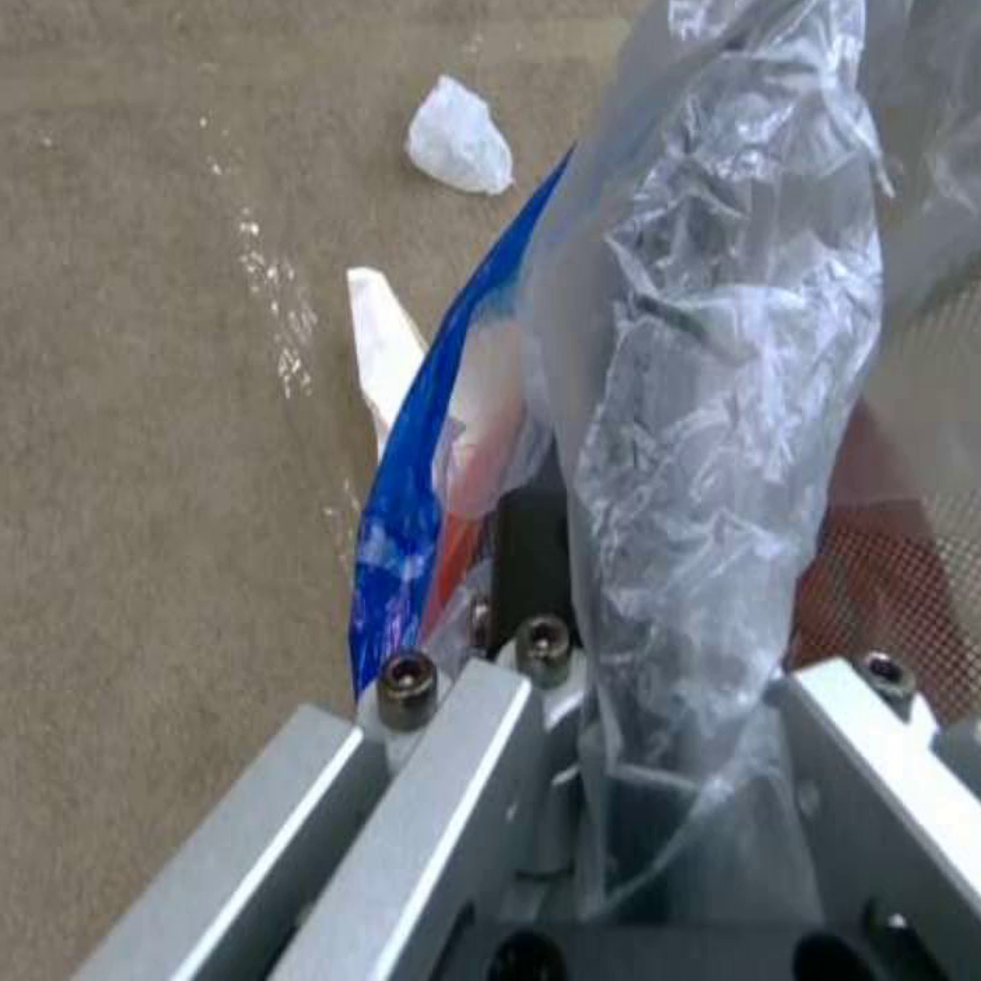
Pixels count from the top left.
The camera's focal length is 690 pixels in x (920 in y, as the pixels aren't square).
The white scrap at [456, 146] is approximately four inches in width.
